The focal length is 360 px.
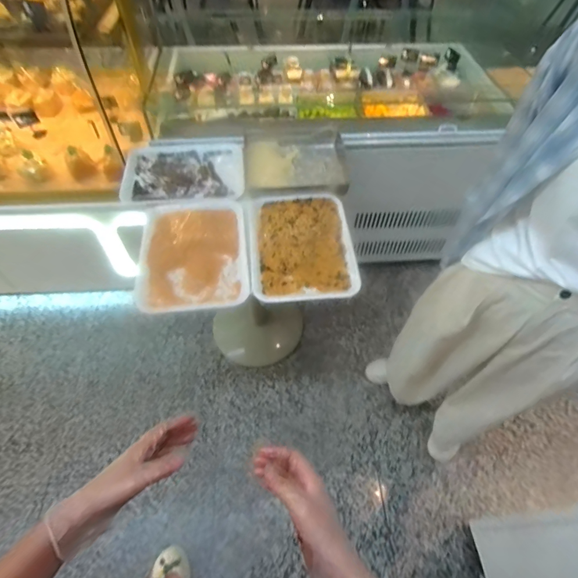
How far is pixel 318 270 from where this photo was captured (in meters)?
0.995

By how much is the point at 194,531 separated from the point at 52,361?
1.071m

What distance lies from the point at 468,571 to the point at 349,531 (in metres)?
0.416

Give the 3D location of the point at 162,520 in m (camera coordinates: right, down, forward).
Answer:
(-0.465, 0.849, 1.330)

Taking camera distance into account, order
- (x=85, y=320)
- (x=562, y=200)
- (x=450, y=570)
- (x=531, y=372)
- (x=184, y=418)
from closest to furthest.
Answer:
(x=184, y=418) < (x=562, y=200) < (x=531, y=372) < (x=450, y=570) < (x=85, y=320)

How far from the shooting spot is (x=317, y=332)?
5.803ft

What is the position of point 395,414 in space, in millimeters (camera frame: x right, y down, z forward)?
(447, 530, 1526)

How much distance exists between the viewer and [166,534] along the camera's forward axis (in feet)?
4.298

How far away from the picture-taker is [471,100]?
1795 mm

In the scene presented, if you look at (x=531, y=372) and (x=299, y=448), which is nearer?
(x=531, y=372)

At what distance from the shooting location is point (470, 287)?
791 mm

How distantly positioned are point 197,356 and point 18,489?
0.846 meters

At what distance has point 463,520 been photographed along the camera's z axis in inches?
52.26

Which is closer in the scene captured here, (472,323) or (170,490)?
(472,323)

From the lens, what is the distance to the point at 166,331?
1.762m

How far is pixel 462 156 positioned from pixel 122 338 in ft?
5.788

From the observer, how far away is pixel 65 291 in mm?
1895

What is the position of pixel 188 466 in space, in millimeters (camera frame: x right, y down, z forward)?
(-396, 695, 1420)

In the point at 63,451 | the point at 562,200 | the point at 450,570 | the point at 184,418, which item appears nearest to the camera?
the point at 184,418

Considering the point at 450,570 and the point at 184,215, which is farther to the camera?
the point at 450,570

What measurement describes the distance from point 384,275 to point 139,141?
1.377 meters

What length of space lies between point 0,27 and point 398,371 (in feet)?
5.808

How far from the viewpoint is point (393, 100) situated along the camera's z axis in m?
1.719
